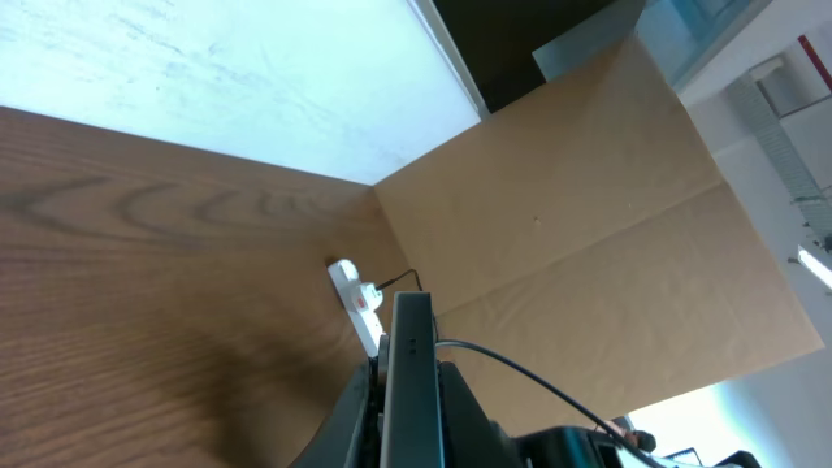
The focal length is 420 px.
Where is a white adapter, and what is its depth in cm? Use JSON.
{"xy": [362, 298], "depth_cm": 75.1}
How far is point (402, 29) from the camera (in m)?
0.562
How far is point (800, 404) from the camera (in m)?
2.756
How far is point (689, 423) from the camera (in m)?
2.934
